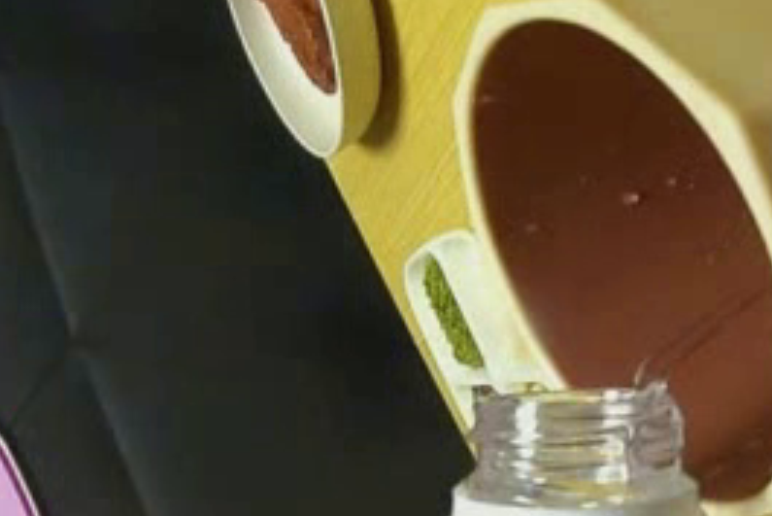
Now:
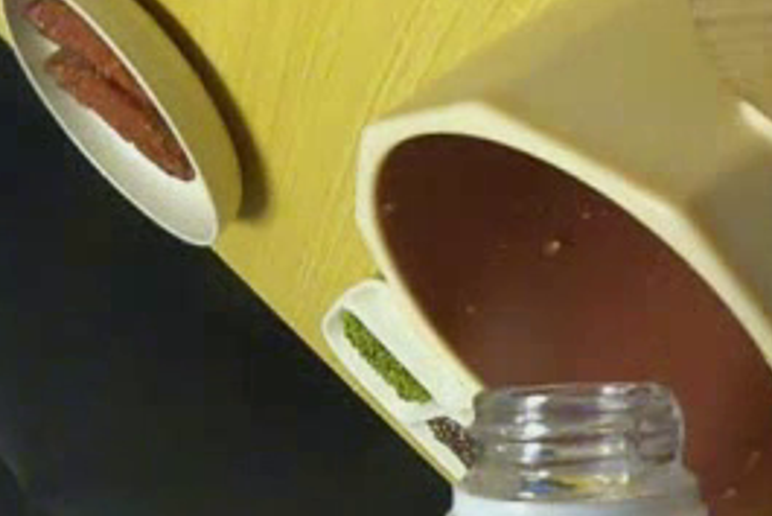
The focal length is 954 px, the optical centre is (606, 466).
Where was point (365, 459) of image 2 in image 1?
[401, 403]
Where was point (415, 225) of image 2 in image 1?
[503, 124]
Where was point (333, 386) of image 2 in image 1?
[395, 329]
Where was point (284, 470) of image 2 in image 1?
[321, 401]
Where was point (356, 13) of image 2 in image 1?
out of view
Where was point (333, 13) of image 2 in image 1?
out of view
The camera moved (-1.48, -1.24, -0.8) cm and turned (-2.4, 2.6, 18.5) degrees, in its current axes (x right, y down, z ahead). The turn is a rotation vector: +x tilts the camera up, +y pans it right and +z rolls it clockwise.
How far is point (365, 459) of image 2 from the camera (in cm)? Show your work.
In image 1: (401, 403)
Lens distortion: too large to triangulate
Depth by eye ≈ 72.2 cm
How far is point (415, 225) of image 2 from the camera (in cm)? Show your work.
In image 1: (503, 124)
Lens distortion: too large to triangulate
Depth by eye ≈ 15.1 cm
